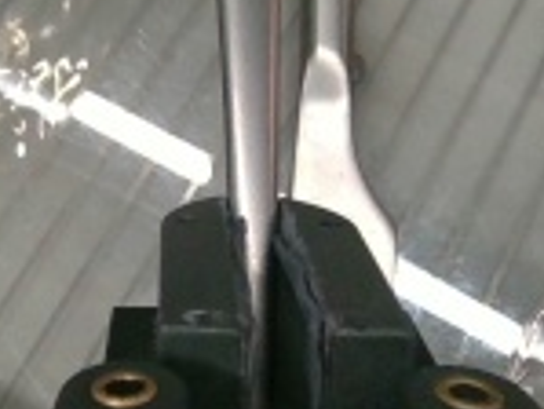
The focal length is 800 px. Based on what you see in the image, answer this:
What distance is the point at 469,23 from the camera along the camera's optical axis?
17.9 cm

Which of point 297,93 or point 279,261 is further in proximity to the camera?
point 297,93

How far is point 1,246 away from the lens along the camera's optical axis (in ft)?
0.51

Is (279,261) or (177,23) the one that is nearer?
(279,261)

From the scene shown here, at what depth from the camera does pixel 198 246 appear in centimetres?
8.7

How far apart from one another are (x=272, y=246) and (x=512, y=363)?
0.09 metres

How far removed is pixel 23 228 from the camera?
0.518ft

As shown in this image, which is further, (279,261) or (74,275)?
(74,275)

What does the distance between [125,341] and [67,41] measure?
0.332 ft

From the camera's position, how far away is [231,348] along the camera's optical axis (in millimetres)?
77

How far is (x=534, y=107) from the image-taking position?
6.83 inches

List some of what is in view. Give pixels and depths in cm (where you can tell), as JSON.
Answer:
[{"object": "steel utensil", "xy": [239, 5]}, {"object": "fork", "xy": [330, 115], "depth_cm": 16.8}]

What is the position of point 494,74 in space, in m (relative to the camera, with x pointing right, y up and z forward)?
(0.046, 0.027, 0.175)

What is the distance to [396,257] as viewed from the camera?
0.528 feet

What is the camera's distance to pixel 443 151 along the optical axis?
0.17 m

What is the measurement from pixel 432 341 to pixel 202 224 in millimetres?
81

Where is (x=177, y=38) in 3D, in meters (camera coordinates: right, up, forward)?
(-0.021, 0.036, 0.171)

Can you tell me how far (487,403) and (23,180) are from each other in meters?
0.12
